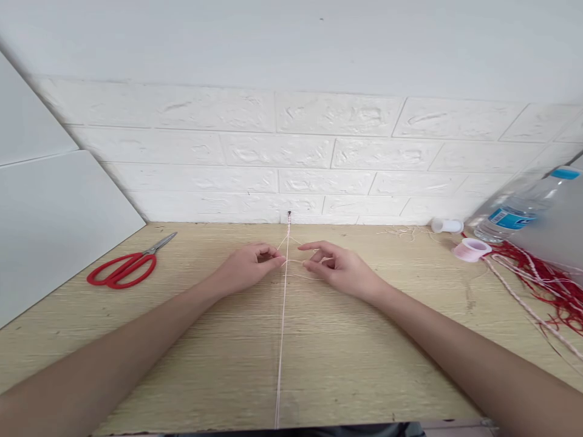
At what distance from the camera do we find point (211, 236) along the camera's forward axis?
1.511 feet

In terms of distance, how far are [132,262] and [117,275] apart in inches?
1.28

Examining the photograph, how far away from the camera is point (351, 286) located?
10.25 inches

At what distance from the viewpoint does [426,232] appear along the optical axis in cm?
46.6

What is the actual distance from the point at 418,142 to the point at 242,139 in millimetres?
311

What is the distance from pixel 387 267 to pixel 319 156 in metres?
0.313

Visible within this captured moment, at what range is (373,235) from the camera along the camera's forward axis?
1.483 feet

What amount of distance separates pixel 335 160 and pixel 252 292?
34.4 cm

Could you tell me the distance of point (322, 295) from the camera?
1.030 ft

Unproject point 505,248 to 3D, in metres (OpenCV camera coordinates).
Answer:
(0.503, 0.094, 0.416)

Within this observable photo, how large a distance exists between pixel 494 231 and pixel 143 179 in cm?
81.1

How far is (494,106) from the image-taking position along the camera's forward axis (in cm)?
28.3

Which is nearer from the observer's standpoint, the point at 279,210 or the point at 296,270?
the point at 296,270

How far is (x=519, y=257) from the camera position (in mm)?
392

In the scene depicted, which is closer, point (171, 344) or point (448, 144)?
point (171, 344)

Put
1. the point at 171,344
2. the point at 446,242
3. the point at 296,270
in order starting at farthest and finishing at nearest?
the point at 446,242
the point at 296,270
the point at 171,344

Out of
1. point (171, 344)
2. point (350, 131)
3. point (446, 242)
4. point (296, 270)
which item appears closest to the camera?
point (171, 344)

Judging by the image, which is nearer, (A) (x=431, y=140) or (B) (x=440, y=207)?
(A) (x=431, y=140)

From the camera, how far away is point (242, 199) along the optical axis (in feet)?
1.445

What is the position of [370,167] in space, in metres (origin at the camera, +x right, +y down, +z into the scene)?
(0.157, -0.132, 0.369)

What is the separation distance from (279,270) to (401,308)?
0.208 metres

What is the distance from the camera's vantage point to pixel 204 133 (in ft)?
1.073

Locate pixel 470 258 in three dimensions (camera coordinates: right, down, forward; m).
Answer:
(0.381, 0.112, 0.380)
